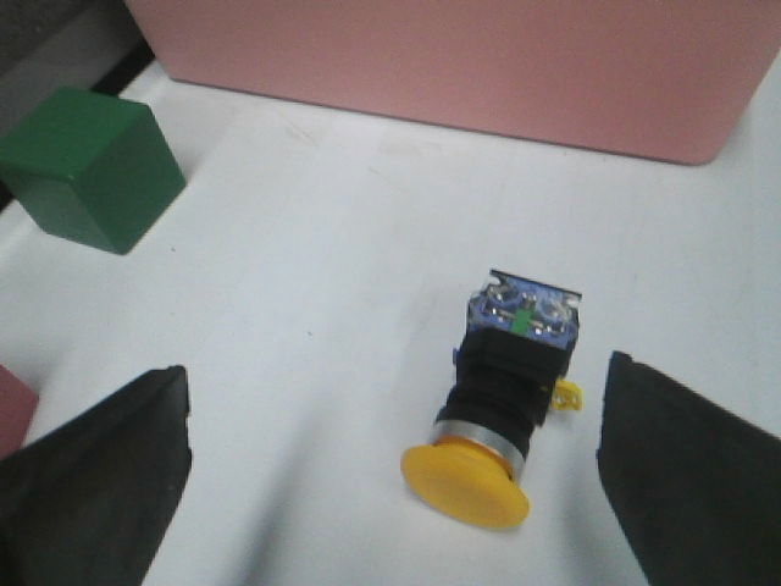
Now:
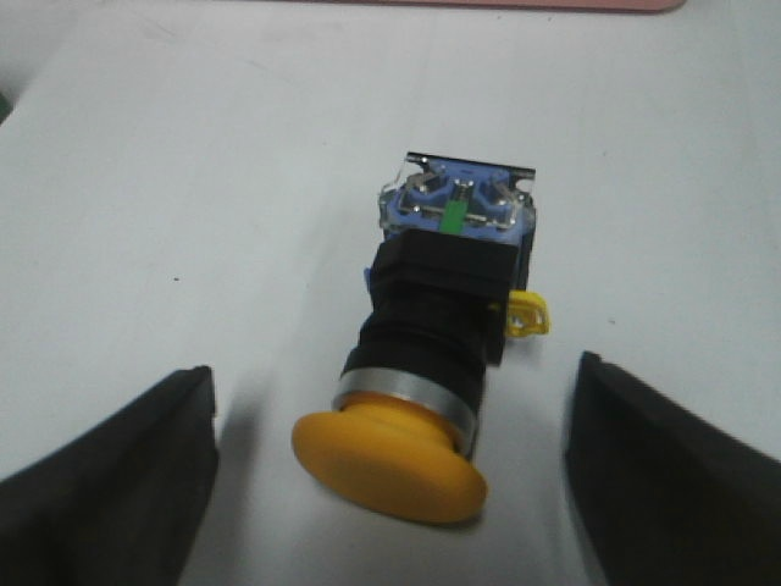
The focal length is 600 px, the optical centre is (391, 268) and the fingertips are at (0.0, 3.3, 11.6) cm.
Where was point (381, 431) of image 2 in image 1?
[462, 463]
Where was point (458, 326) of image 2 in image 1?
[518, 399]
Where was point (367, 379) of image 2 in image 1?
[456, 427]
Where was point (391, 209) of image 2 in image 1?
[476, 310]
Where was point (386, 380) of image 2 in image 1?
[468, 430]
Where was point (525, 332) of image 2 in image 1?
[563, 407]
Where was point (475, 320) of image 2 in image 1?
[530, 395]
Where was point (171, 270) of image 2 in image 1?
[305, 325]
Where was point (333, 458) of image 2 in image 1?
[427, 476]
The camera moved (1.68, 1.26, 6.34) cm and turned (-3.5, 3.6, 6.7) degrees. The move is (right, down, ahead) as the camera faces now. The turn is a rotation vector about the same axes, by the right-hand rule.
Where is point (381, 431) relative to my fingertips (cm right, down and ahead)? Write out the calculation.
In image 1: (462, 463)
Lens distortion: small
With the camera's turn undone = (462, 463) rotated by (3.5, -3.6, -6.7) degrees = (443, 415)
Shift in x = 443 − 381 = 62 px
Pixels from centre = 443 − 391 = 52 px
Depth = (focal length × move right − pixels from centre × move ahead) ÷ shift = (600 × 1.68 − 52 × 6.34) ÷ 62 = (1008 − 329.68) ÷ 62 = 678.32 ÷ 62 = 10.9 cm
Right of the camera = (x − centre x) × depth ÷ focal length = (381 − 391) × 10.9 ÷ 600 = -0.2 cm
Down from the camera = (y − centre y) × depth ÷ focal length = (431 − 268) × 10.9 ÷ 600 = 3.0 cm
Offset = (right, down, depth) − fingertips = (-0.2, 3.0, 10.9) − (0.0, 3.3, 11.6) = (-0.2, -0.3, -0.7) cm
Would the fingertips close on that exact spot? yes
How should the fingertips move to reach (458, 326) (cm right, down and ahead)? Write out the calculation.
In image 1: (518, 399)
Lens distortion: small
With the camera's turn undone = (518, 399) rotated by (3.5, -3.6, -6.7) degrees = (490, 347)
Shift in x = 490 − 458 = 32 px
Pixels from centre = 490 − 391 = 99 px
Depth = (focal length × move right − pixels from centre × move ahead) ÷ shift = (600 × 1.68 − 99 × 6.34) ÷ 32 = (1008 − 627.66) ÷ 32 = 380.34 ÷ 32 = 11.9 cm
Right of the camera = (x − centre x) × depth ÷ focal length = (458 − 391) × 11.9 ÷ 600 = 1.3 cm
Down from the camera = (y − centre y) × depth ÷ focal length = (326 − 268) × 11.9 ÷ 600 = 1.2 cm
Offset = (right, down, depth) − fingertips = (1.3, 1.2, 11.9) − (0.0, 3.3, 11.6) = (1.3, -2.1, 0.3) cm
Would the fingertips close on that exact spot? no
